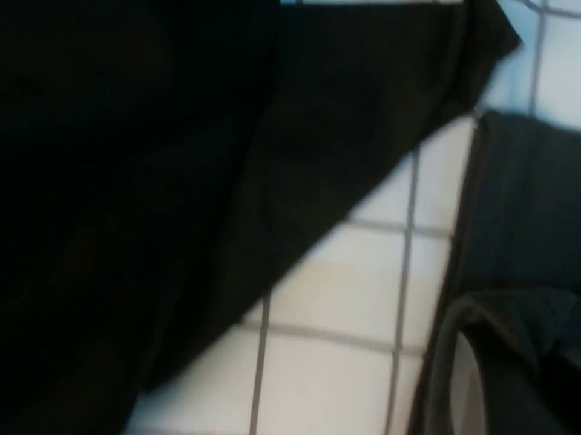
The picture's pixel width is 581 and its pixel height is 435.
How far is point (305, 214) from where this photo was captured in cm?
18.7

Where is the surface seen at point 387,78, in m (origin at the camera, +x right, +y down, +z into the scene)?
(0.032, -0.046, 0.183)

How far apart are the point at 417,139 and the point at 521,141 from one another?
3.4 cm

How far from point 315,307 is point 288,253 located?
0.022 metres

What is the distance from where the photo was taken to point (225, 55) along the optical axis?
0.163 m

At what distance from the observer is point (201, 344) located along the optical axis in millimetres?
185

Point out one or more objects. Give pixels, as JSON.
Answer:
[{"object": "black garment", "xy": [64, 212]}]

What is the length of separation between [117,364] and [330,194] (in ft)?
0.290

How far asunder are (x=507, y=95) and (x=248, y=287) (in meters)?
0.113

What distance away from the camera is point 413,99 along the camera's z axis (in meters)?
0.186

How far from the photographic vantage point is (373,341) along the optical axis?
0.631 feet

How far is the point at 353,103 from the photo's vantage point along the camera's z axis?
0.183 meters

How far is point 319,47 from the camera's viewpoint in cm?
18.2

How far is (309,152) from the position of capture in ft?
0.602

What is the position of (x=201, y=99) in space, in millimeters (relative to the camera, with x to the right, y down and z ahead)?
(-26, -35, 162)
